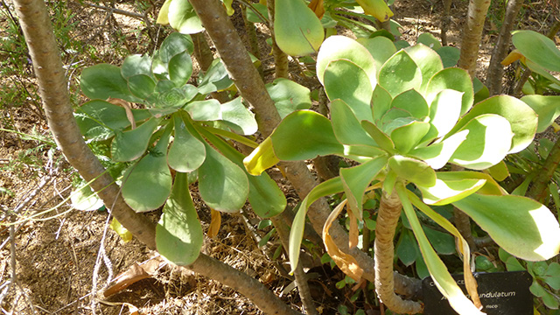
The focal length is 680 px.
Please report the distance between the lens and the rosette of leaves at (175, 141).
roughly 33.9 in

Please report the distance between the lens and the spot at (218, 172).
roughly 34.0 in

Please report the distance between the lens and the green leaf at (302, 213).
roughly 28.2 in

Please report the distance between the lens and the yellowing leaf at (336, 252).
roughly 30.8 in

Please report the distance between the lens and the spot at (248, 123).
roughly 32.8 in

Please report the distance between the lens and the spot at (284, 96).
roughly 36.4 in

